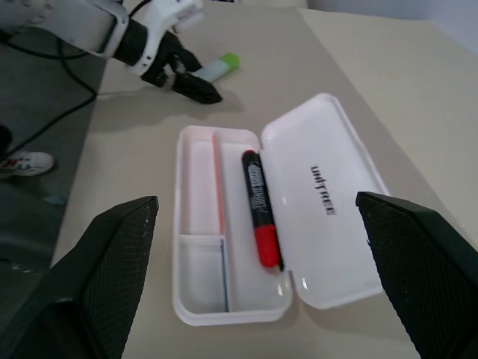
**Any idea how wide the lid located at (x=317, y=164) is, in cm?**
About 9.5 centimeters across.

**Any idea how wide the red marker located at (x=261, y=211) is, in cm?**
About 1.7 centimeters across.

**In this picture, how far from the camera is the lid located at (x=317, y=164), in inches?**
Looks like 10.5 inches.

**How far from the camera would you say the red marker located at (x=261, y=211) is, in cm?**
Roughly 25.6 centimeters from the viewpoint.

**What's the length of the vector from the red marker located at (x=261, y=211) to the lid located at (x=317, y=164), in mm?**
Roughly 67 millimeters.

